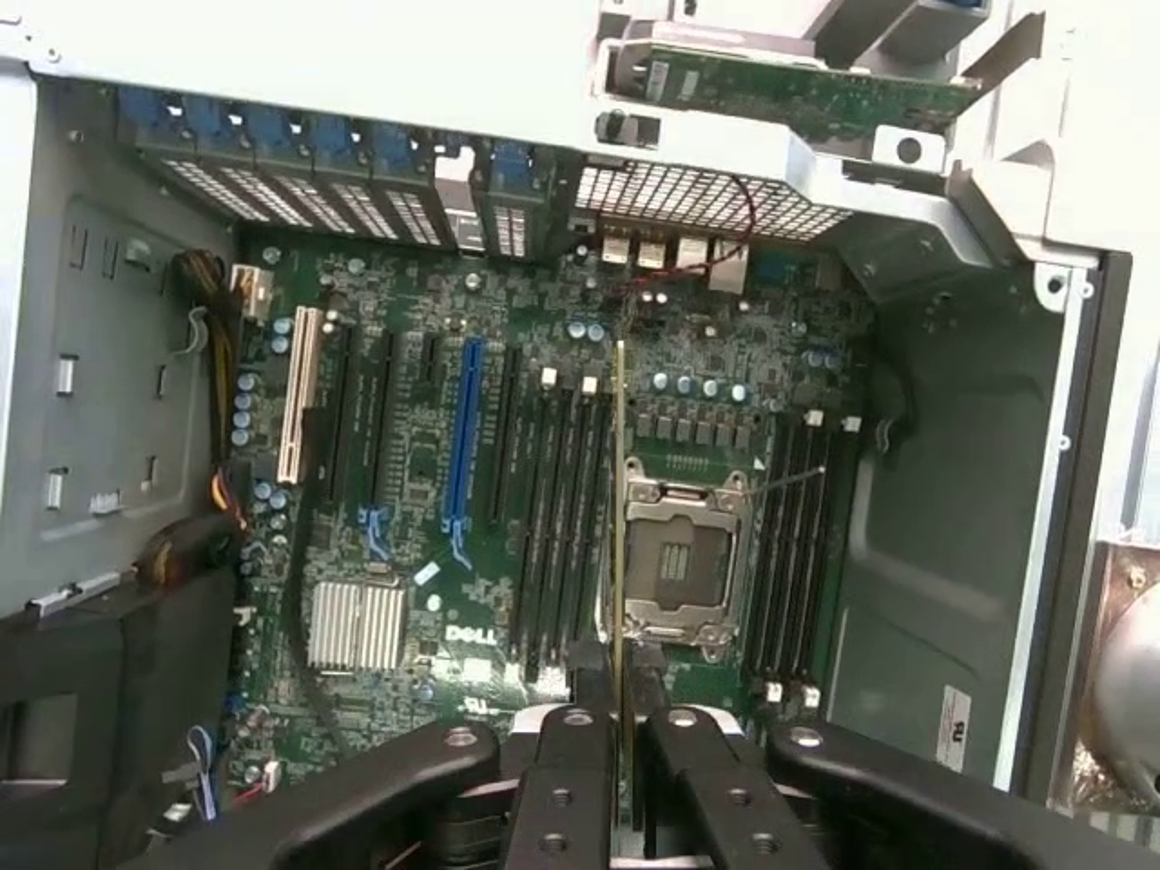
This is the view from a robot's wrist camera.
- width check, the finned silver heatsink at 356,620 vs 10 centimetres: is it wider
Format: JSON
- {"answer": false}
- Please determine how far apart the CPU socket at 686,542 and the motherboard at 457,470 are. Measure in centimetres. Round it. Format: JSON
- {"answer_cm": 12}
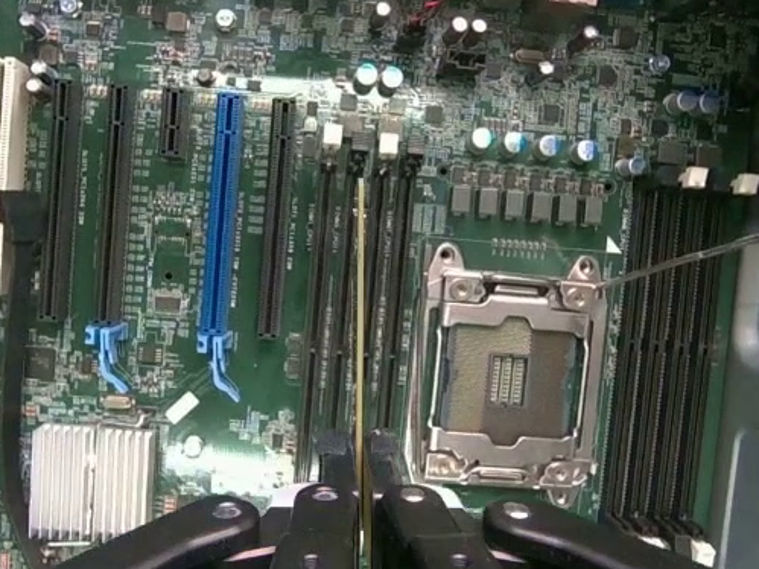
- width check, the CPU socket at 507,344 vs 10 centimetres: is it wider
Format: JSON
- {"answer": false}
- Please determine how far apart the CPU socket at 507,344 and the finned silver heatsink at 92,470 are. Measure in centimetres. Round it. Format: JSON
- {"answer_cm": 17}
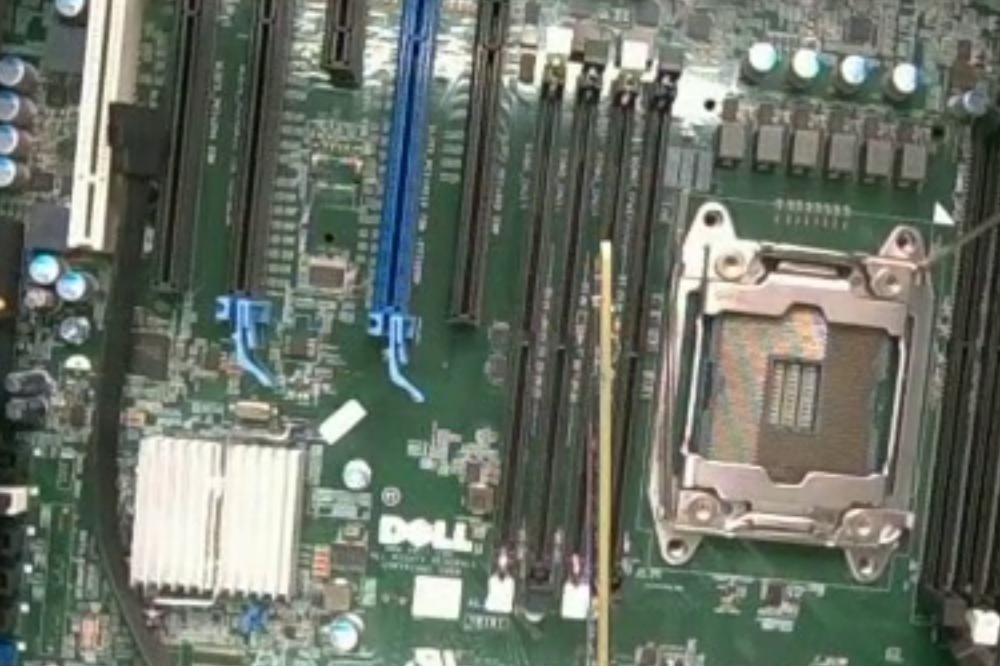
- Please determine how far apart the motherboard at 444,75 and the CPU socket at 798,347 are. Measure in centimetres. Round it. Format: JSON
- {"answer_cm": 13}
